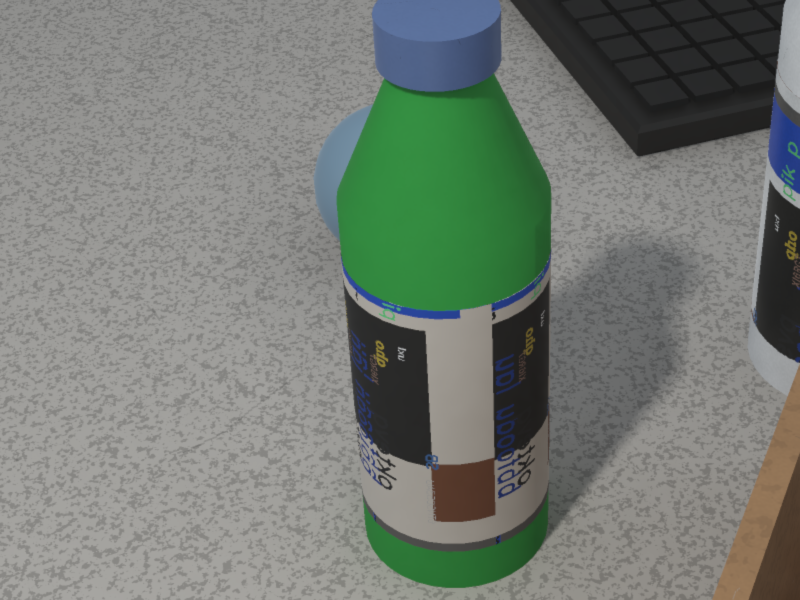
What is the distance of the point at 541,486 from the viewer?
453 millimetres

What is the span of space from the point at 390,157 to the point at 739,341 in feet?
0.65

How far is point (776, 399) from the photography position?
513 mm

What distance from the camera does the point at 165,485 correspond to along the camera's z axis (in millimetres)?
496

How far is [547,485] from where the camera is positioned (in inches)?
18.15

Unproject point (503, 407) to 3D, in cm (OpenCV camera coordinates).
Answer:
(2.7, 2.8, 41.9)

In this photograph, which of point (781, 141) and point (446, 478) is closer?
point (446, 478)

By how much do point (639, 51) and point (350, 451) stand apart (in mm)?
242

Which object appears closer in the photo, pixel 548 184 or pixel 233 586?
pixel 548 184

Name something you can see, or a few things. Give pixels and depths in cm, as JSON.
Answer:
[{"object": "bottle", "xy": [448, 302], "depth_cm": 39.4}]

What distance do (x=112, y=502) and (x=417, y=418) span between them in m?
0.12

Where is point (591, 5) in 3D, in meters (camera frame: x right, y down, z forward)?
(0.082, -0.126, 0.690)

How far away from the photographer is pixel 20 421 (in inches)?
20.56

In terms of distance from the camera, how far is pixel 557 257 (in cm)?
57.8

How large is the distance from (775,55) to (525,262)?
11.69 inches

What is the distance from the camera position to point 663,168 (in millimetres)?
619

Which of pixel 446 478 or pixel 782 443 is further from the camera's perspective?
pixel 446 478

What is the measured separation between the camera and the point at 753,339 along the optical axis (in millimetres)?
523
